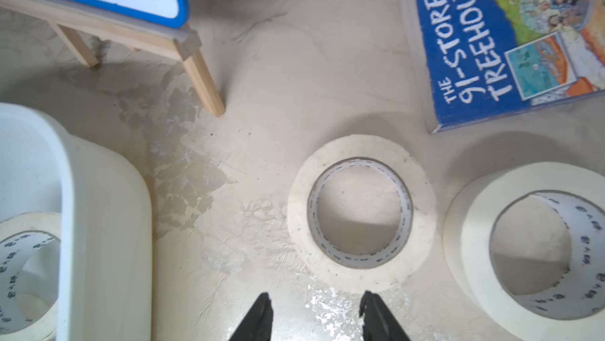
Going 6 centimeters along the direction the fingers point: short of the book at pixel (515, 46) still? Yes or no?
yes
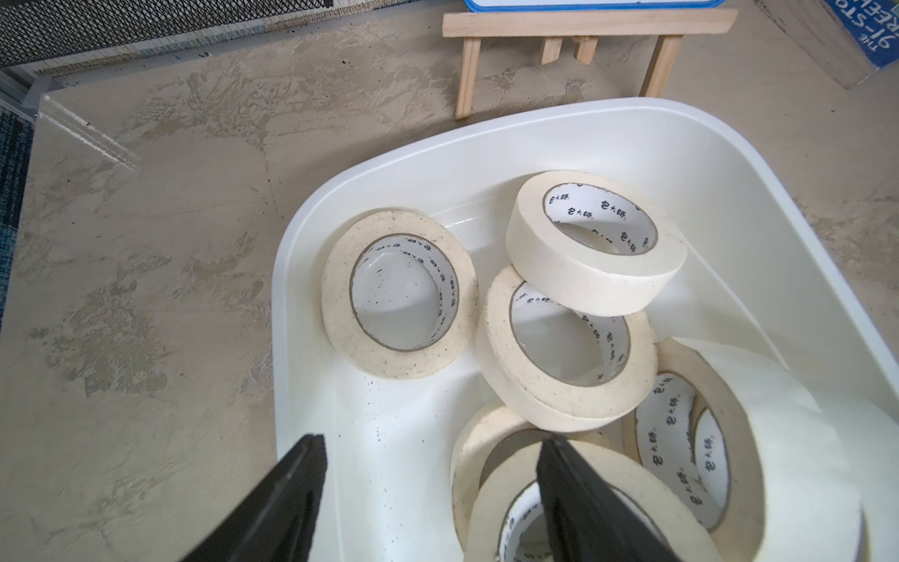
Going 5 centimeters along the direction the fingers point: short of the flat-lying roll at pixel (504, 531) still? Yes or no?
no
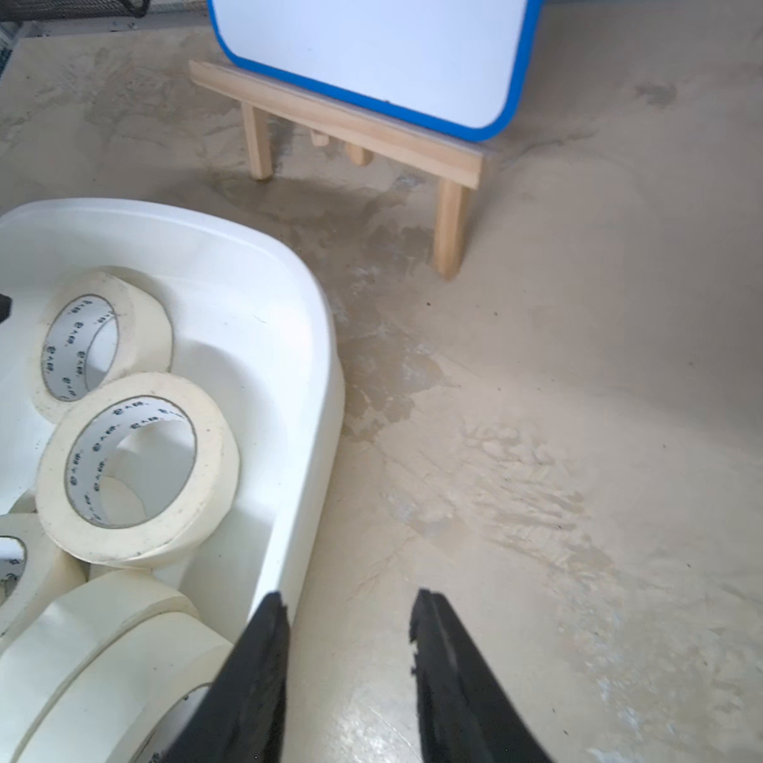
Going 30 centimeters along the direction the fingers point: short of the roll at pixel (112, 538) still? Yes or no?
no
